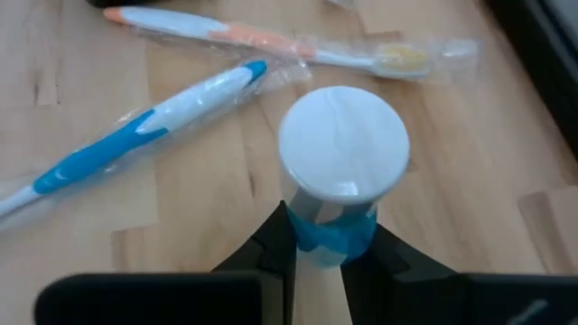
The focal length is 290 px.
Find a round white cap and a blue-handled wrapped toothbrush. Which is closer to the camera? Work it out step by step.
Round white cap: pixel (342, 144), depth: about 5.5 cm
Blue-handled wrapped toothbrush: pixel (135, 140), depth: about 13.1 cm
Depths: 5.5 < 13.1
Closer to the camera: round white cap
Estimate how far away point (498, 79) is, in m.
0.18
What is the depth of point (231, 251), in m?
0.13
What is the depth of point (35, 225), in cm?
12.8
